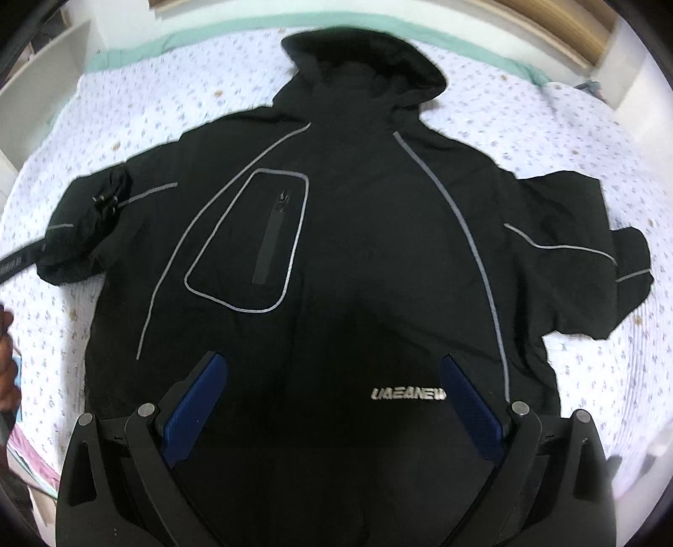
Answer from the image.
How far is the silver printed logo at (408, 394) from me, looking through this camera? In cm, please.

19.8 cm

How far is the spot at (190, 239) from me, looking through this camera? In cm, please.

24.3 cm

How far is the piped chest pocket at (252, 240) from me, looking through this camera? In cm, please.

25.1 cm

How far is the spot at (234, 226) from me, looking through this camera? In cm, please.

25.4 cm

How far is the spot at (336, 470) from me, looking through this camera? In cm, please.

16.9 cm

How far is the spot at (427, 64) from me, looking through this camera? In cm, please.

29.4 cm

